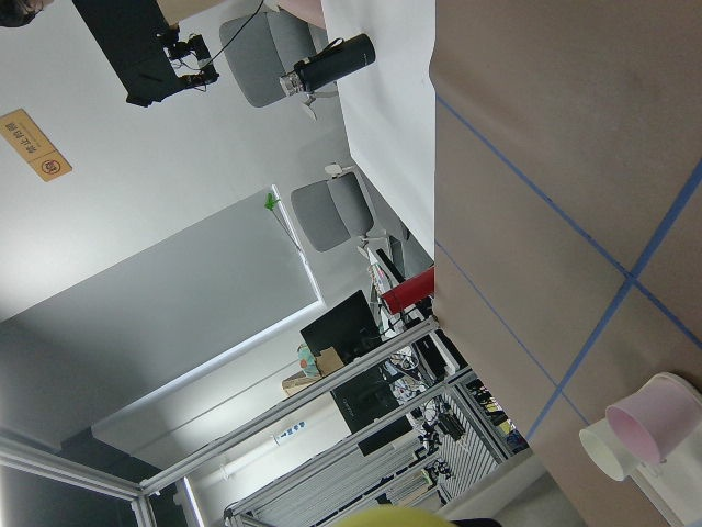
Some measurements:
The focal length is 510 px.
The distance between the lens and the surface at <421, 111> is 111.3cm.
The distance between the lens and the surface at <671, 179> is 46.2cm.
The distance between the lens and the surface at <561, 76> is 52.6cm.
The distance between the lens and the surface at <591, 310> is 69.6cm.
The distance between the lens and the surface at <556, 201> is 64.2cm.
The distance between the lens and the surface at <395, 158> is 140.8cm.
